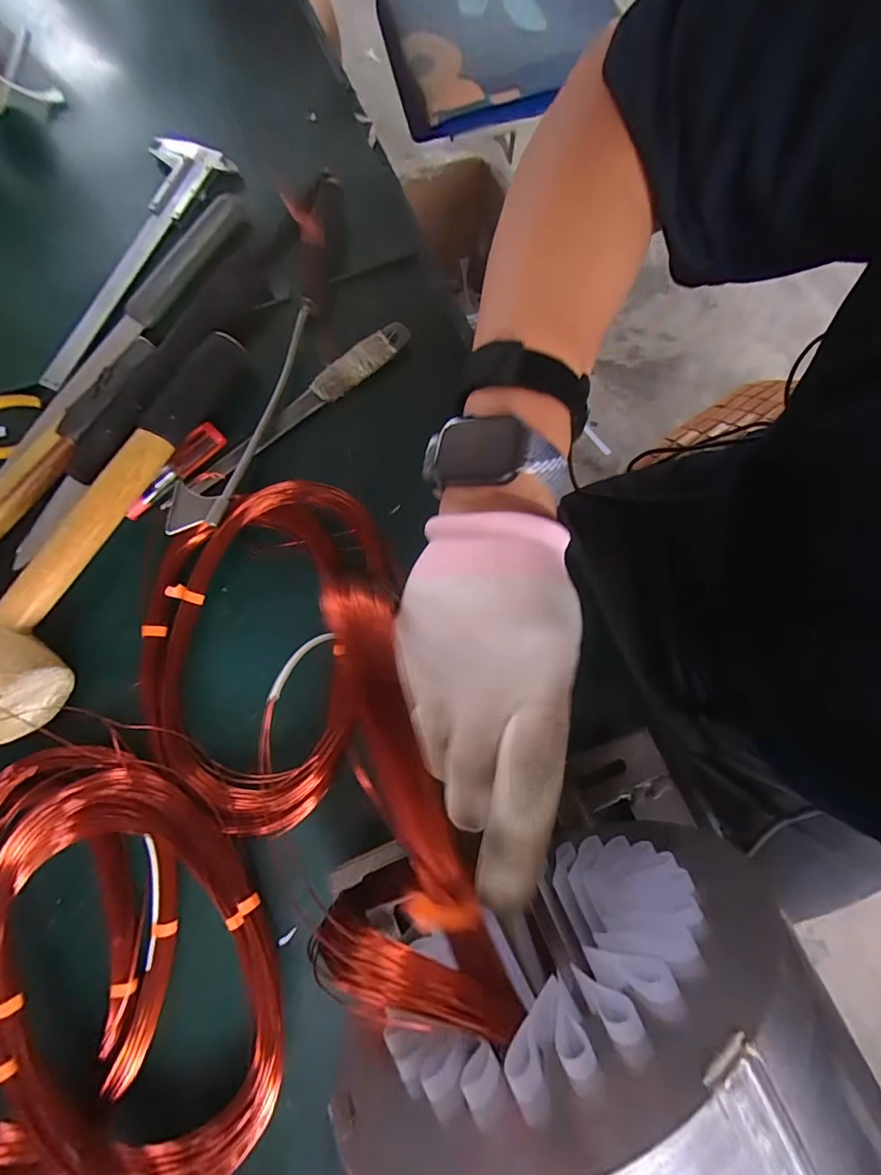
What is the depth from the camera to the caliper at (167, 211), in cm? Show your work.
Opposite edges: (231, 160), (38, 382)
Actual size parallel to the image plane ≈ 22.3 cm
Apparent size = √((231 − 38)² + (382 − 160)²) = 294 px
Focal length ≈ 470 px
Depth = focal length × actual size / apparent size = 470 × 22.3 / 294 = 35.6 cm
